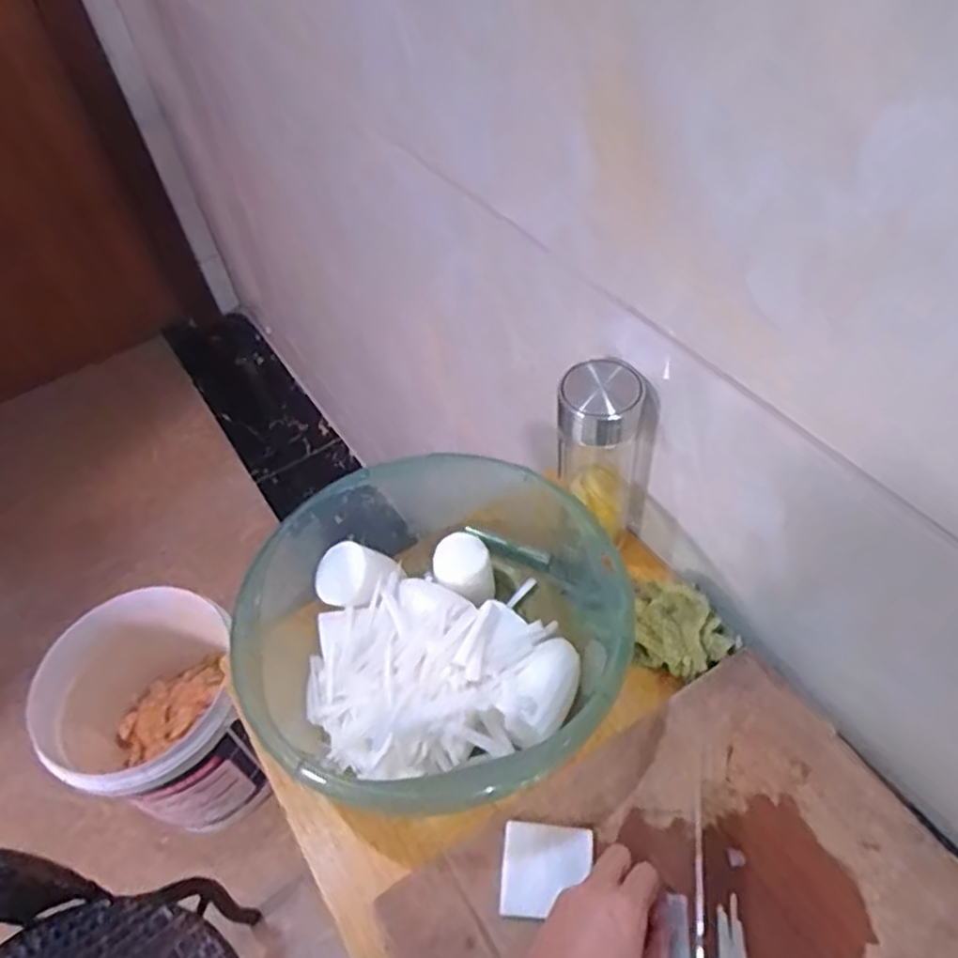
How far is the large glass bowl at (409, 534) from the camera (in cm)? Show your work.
Endpoints: (229, 633), (633, 633)
Physical size ≈ 34.1 cm
Size in pixels = 633 - 229 = 404 px
Focal length ≈ 720 px
Depth = focal length × physical size / size in pixels = 720 × 34.1 / 404 = 60.8 cm
